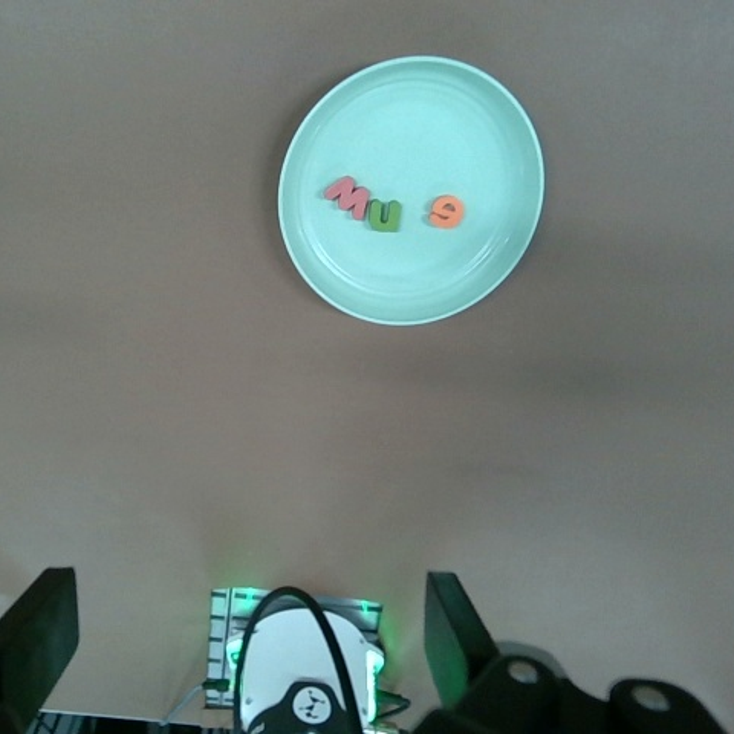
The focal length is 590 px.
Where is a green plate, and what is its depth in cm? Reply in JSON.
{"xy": [416, 106], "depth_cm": 43.0}
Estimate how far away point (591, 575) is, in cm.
64.5
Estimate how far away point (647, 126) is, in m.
0.438
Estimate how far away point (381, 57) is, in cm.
42.2
